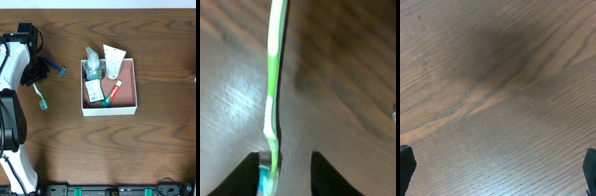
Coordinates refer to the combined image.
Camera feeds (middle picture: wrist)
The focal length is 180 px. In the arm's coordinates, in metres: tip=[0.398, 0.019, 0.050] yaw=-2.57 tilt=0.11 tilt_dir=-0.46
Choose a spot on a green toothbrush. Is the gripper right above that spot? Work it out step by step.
Green toothbrush: at (275, 65)
Where the gripper would land: (284, 112)
Gap right in the picture ≈ -0.008 m
Gap up in the picture ≈ 0.042 m
Picture right, in the arm's axes = (cos(yaw), sin(yaw)) = (cos(-2.57), sin(-2.57)) = (-0.841, -0.541)
Picture up, in the arm's axes = (-sin(yaw), cos(yaw)) = (0.541, -0.841)
Move = gap right × picture right + gap up × picture up = -0.008 × (-0.841, -0.541) + 0.042 × (0.541, -0.841) = (0.029, -0.031) m
Goal = tip + move = (0.398, 0.019) + (0.029, -0.031) = (0.427, -0.012) m
Length of the move = √(0.029² + (-0.031)²) = 0.042 m
Lined up (within 0.02 m)? 0.042 ≥ 0.02, so no
